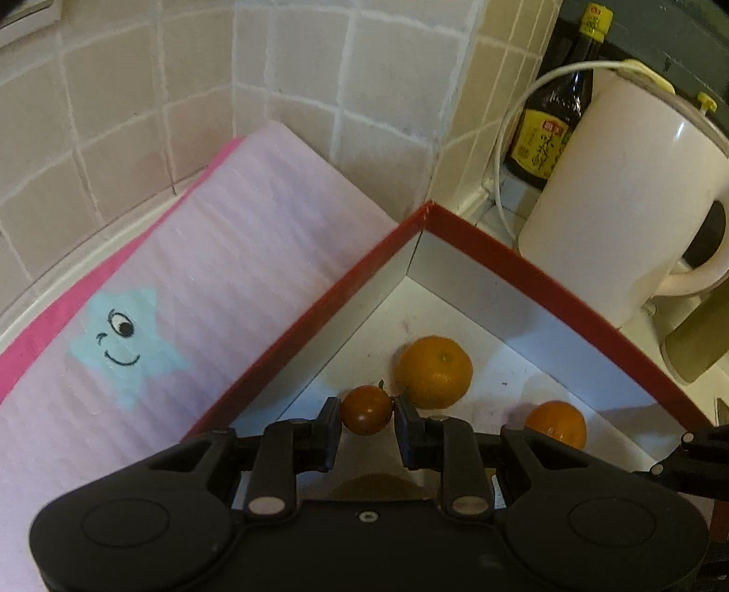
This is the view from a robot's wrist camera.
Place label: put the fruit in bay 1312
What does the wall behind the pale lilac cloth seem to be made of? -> It seems to be made of beige ceramic tiles with pale grout.
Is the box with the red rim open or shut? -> Open at the top
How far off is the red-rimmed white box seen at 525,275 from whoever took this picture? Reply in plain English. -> The red-rimmed white box seen at 525,275 sits about 0.181 metres away.
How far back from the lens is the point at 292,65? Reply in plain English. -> The camera is 0.209 metres from the point at 292,65.
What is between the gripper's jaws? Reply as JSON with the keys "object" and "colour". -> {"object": "small round fruit, like a cherry tomato", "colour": "reddish orange"}
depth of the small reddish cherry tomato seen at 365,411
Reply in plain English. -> Close to 0.134 metres.
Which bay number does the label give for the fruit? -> Bay 1312
